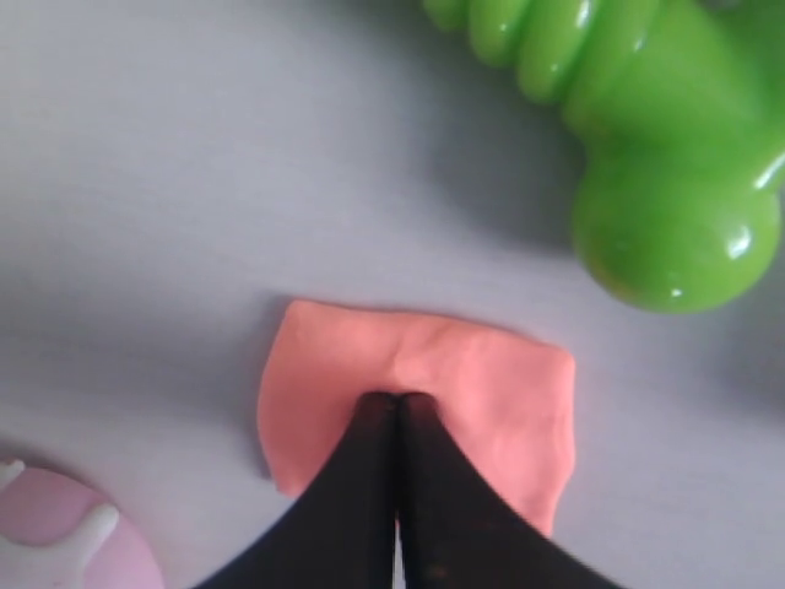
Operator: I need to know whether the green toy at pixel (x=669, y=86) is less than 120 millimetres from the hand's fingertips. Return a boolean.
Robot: true
